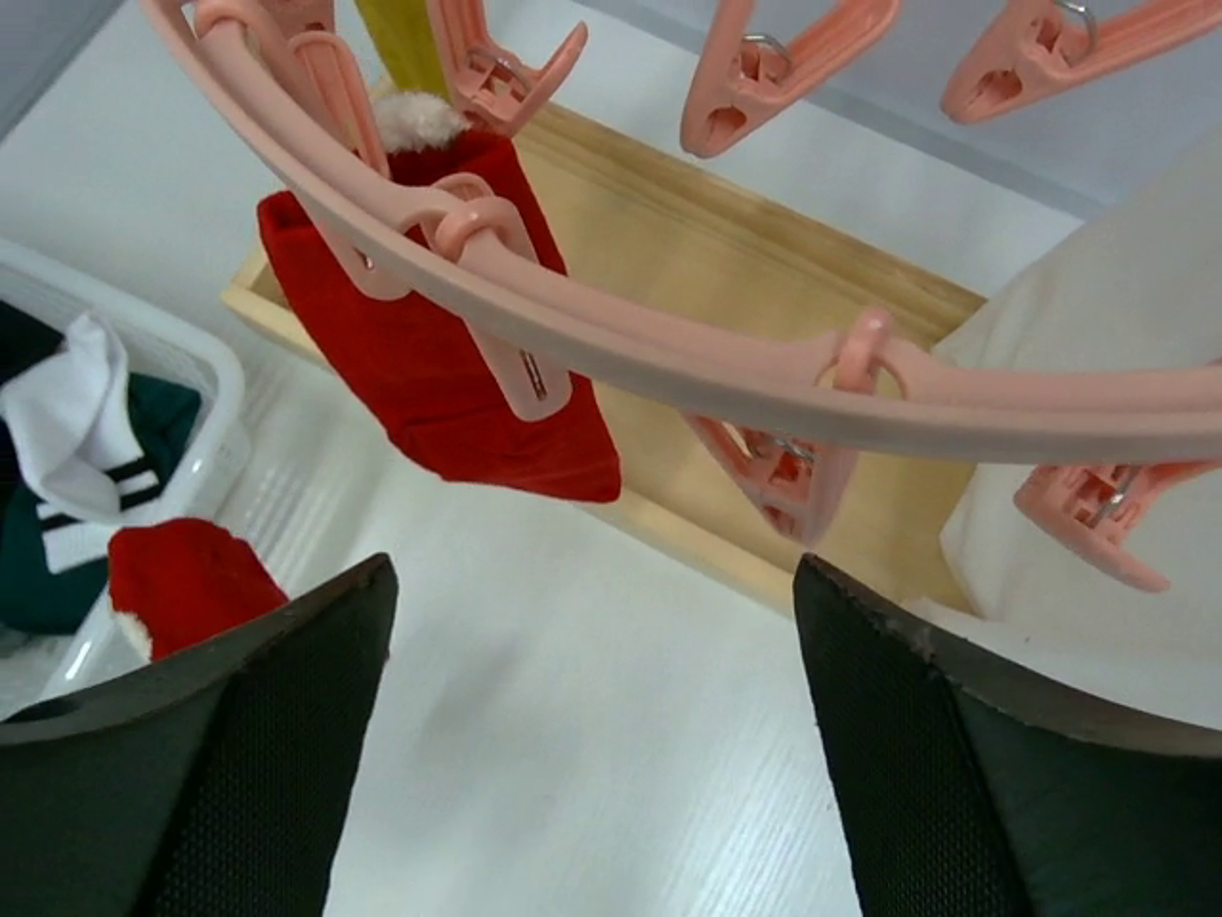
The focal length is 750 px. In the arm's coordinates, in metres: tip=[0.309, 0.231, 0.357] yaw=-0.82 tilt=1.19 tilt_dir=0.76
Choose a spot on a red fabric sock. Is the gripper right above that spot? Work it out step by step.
Red fabric sock: pixel (180, 606)
Where the gripper would land: (609, 665)
Gap right in the image ≈ -0.144 m
Gap up in the image ≈ 0.006 m
Image right, in the arm's axes = (cos(yaw), sin(yaw)) = (cos(-0.82), sin(-0.82)) = (0.682, -0.731)
Image up, in the arm's axes = (-sin(yaw), cos(yaw)) = (0.731, 0.682)
Move = gap right × image right + gap up × image up = -0.144 × (0.682, -0.731) + 0.006 × (0.731, 0.682) = (-0.094, 0.109) m
Goal = tip + move = (0.309, 0.231) + (-0.094, 0.109) = (0.215, 0.340) m
Distance to move = √((-0.094)² + 0.109²) = 0.144 m
Lined up (within 0.02 m)? 0.144 ≥ 0.02, so no
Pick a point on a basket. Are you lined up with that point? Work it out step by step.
Basket: pixel (167, 348)
Where the gripper would land: (609, 665)
Gap right in the image ≈ -0.264 m
Gap up in the image ≈ 0.178 m
Image right, in the arm's axes = (cos(yaw), sin(yaw)) = (cos(-0.82), sin(-0.82)) = (0.682, -0.731)
Image up, in the arm's axes = (-sin(yaw), cos(yaw)) = (0.731, 0.682)
Move = gap right × image right + gap up × image up = -0.264 × (0.682, -0.731) + 0.178 × (0.731, 0.682) = (-0.050, 0.314) m
Goal = tip + move = (0.309, 0.231) + (-0.050, 0.314) = (0.259, 0.545) m
Distance to move = √((-0.050)² + 0.314²) = 0.318 m
Lined up (within 0.02 m)? 0.318 ≥ 0.02, so no
